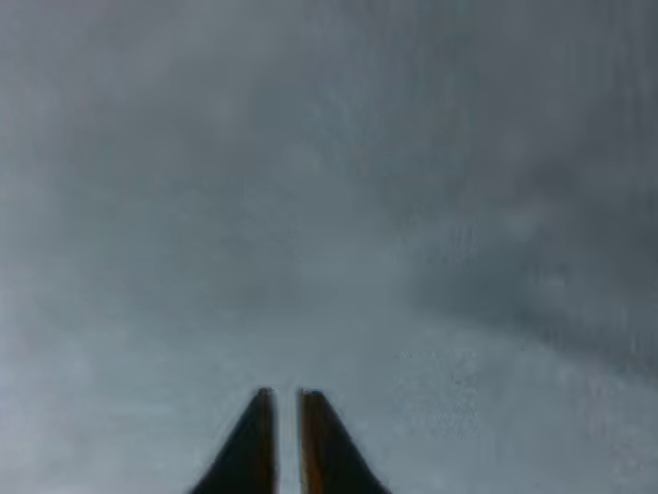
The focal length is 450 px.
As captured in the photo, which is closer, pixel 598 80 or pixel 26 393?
pixel 598 80

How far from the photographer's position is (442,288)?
0.123 metres

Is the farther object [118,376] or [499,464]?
[118,376]

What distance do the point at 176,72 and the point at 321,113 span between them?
44mm

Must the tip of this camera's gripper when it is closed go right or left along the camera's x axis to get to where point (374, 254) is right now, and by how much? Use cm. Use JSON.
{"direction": "right", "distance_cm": 2.0}

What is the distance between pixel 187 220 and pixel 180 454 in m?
0.095

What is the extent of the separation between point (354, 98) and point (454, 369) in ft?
0.263

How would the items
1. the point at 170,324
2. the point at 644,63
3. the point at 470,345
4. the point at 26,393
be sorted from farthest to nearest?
the point at 26,393 > the point at 170,324 > the point at 470,345 > the point at 644,63

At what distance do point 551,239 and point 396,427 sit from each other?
72 mm

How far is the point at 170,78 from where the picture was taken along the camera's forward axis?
12.3cm

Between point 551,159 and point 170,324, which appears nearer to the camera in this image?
point 551,159

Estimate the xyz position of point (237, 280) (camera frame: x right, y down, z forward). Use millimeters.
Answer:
(-29, 11, 138)

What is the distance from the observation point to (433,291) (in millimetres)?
124

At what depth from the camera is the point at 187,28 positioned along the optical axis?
0.386 feet

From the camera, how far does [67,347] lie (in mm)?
165

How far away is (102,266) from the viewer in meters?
0.149

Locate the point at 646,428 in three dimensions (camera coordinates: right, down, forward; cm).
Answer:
(8.3, 4.8, 12.2)

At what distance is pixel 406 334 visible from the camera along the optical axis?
0.130m

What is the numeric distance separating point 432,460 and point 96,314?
0.411 feet

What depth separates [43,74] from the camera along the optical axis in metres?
0.132

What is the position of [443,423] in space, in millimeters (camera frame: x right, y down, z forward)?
(34, 53, 136)

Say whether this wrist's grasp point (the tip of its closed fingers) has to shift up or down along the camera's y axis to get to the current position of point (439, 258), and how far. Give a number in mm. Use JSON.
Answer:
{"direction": "up", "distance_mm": 31}

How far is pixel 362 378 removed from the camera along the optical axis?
0.452 feet

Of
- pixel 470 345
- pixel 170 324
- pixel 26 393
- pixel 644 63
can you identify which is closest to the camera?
pixel 644 63

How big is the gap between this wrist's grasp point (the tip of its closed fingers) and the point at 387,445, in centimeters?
6.2

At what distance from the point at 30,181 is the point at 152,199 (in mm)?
49

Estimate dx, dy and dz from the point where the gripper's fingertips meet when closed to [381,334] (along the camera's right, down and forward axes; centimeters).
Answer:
(2.2, -0.9, 3.7)
